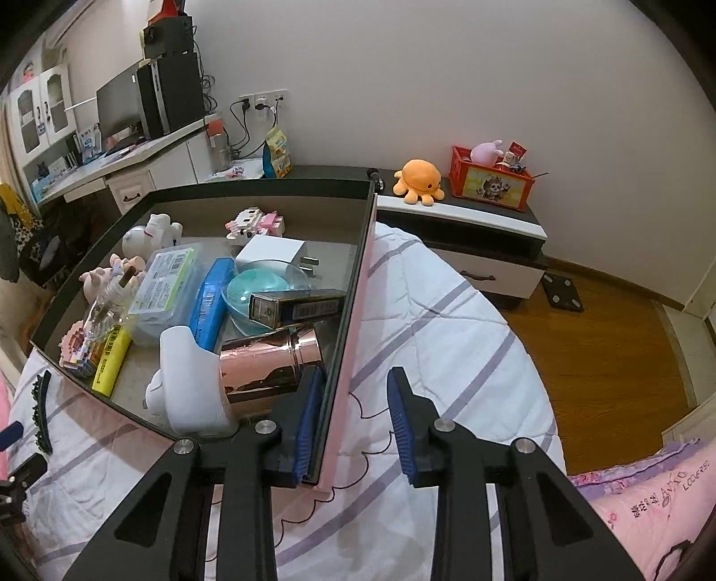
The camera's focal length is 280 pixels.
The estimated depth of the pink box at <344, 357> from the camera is 12.6 centimeters.
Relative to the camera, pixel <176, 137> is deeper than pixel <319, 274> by 55.2 centimeters.
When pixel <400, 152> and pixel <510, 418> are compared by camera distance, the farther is pixel <400, 152>.
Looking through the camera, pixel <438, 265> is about 23.7 centimeters away.
